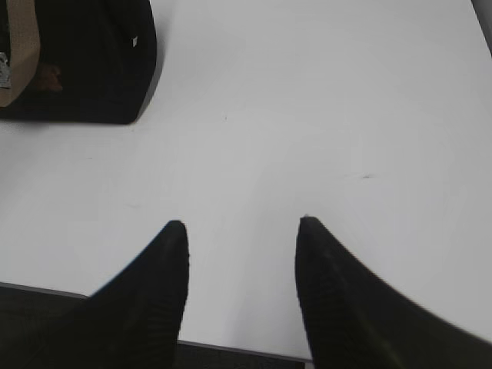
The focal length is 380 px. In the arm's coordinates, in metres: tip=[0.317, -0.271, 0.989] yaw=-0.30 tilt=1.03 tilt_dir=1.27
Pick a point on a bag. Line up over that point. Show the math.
Bag: at (91, 76)
Spot straight below the gripper: (241, 349)
Offset right in the picture ≈ -0.146 m
Offset up in the picture ≈ 0.247 m
Picture right, in the arm's axes = (cos(yaw), sin(yaw)) = (cos(-0.30), sin(-0.30)) = (0.955, -0.296)
Picture up, in the arm's axes = (-sin(yaw), cos(yaw)) = (0.296, 0.955)
Move = offset right * picture right + offset up * picture up = -0.146 * (0.955, -0.296) + 0.247 * (0.296, 0.955) = (-0.066, 0.279) m
Target = tip + move = (0.317, -0.271) + (-0.066, 0.279) = (0.251, 0.008) m
Length of the move = sqrt((-0.066)^2 + 0.279^2) = 0.287 m
Lined up to begin with (within 0.02 m)? 0.287 >= 0.02, so no
